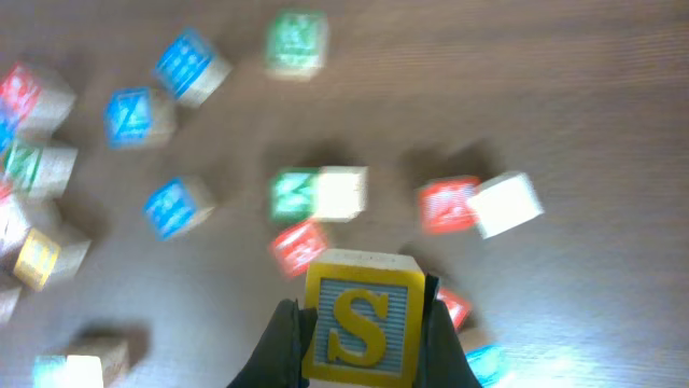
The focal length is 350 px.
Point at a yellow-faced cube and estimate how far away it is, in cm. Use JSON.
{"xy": [364, 285], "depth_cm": 8.4}
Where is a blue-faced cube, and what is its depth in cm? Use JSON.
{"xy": [192, 70], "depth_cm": 24.8}
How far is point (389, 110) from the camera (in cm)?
26.3
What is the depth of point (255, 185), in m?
0.282
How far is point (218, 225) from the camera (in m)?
0.290
